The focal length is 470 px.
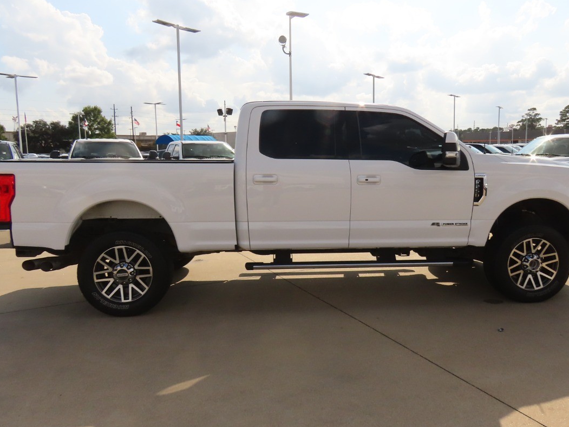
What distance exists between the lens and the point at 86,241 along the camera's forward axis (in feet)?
16.2

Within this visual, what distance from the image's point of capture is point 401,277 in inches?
237

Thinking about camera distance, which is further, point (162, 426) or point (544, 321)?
point (544, 321)

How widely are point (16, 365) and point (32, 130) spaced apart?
8705cm

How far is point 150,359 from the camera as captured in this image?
381 centimetres

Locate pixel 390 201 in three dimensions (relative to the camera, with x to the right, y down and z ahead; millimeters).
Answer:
(1057, -125, 4637)

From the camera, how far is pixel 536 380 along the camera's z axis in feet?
10.8

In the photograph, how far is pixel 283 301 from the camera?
5169 millimetres

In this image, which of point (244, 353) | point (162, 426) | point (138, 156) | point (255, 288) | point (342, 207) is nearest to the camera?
point (162, 426)

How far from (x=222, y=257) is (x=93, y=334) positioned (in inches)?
120

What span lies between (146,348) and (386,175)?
2687mm

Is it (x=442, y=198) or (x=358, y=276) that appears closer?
(x=442, y=198)

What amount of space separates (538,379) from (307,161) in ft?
8.71

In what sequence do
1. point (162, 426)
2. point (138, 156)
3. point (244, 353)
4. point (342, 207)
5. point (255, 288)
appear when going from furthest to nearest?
point (138, 156) → point (255, 288) → point (342, 207) → point (244, 353) → point (162, 426)

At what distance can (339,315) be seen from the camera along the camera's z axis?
466cm

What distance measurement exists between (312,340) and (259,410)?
1137 mm

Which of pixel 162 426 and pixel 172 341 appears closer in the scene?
pixel 162 426

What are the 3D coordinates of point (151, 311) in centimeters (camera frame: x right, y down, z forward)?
(-136, 100, 494)

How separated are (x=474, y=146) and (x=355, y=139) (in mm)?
13941

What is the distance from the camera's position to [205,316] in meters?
4.74

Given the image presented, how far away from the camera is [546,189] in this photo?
15.4 feet

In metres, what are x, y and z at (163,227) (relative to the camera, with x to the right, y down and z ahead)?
(-1.22, 0.14, 4.84)

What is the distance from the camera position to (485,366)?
139 inches
